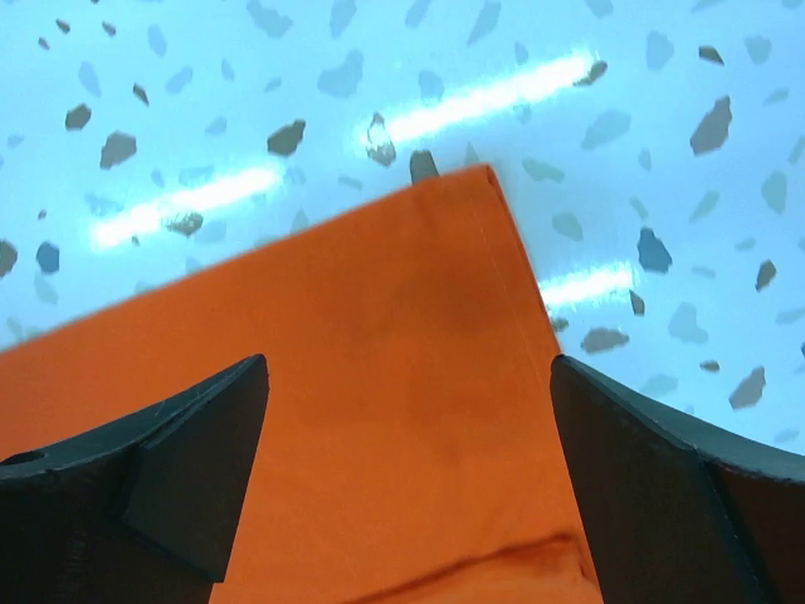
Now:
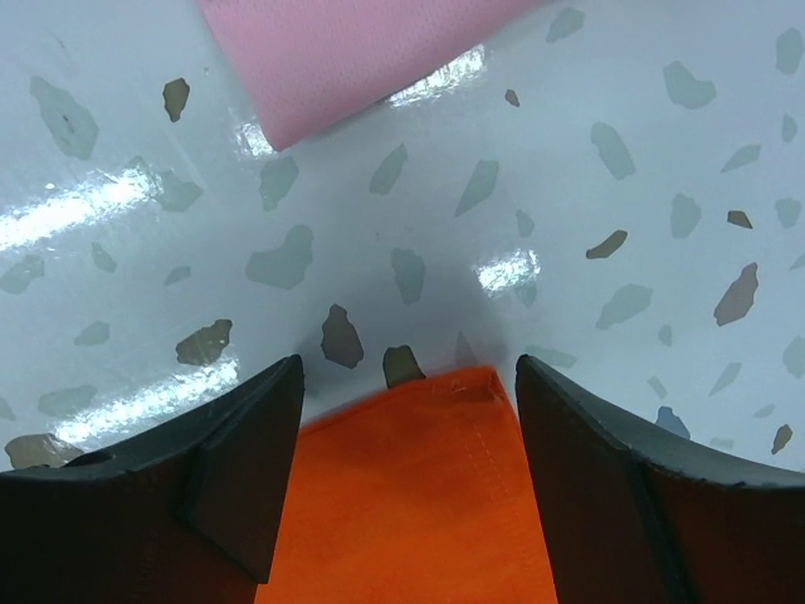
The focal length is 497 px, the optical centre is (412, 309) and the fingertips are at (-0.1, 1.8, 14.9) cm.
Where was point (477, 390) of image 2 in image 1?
[479, 187]
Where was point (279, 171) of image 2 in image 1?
[343, 8]
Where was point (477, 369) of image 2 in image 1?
[481, 172]
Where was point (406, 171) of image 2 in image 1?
[434, 8]
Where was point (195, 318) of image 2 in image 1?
[281, 119]
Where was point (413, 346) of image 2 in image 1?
[432, 151]
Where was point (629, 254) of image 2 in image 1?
[609, 84]
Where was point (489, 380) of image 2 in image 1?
[488, 178]
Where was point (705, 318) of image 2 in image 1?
[681, 146]
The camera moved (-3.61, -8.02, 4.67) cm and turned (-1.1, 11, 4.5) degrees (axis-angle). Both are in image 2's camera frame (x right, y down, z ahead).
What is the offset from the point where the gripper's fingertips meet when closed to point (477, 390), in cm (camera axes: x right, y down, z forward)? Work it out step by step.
Same point in image 1: (479, 187)
Lens distortion: small
With the camera's turn undone = (479, 187) rotated by (1.1, -11, -4.5) degrees = (373, 176)
Parallax in y = 176 - 390 = -214 px
Pixels from centre = 176 - 309 = -133 px
Depth = (focal length * move down - pixels from centre * move ahead) / parallax = (497 * (-8.02) - (-133) * 4.67) / (-214) = (-3985.94 - (-621.11)) / (-214) = -3364.83 / (-214) = 15.7 cm
Right of the camera = (x - centre x) * depth / focal length = (477 - 412) * 15.7 / 497 = 2.1 cm
Down from the camera = (y - centre y) * depth / focal length = (390 - 309) * 15.7 / 497 = 2.6 cm
Offset = (right, down, depth) - fingertips = (2.1, 2.6, 15.7) - (-0.1, 1.8, 14.9) = (2.2, 0.8, 0.8) cm
Between the fingers? maybe
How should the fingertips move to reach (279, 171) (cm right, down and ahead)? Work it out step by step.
Same point in image 1: (343, 8)
Lens distortion: small
With the camera's turn undone = (343, 8) rotated by (1.1, -11, -4.5) degrees = (214, -11)
Parallax in y = -11 - 171 = -182 px
Pixels from centre = -11 - 309 = -320 px
Depth = (focal length * move down - pixels from centre * move ahead) / parallax = (497 * (-8.02) - (-320) * 4.67) / (-182) = (-3985.94 - (-1494.4)) / (-182) = -2491.54 / (-182) = 13.7 cm
Right of the camera = (x - centre x) * depth / focal length = (279 - 412) * 13.7 / 497 = -3.7 cm
Down from the camera = (y - centre y) * depth / focal length = (171 - 309) * 13.7 / 497 = -3.8 cm
Offset = (right, down, depth) - fingertips = (-3.7, -3.8, 13.7) - (-0.1, 1.8, 14.9) = (-3.6, -5.6, -1.2) cm
Between the fingers? no
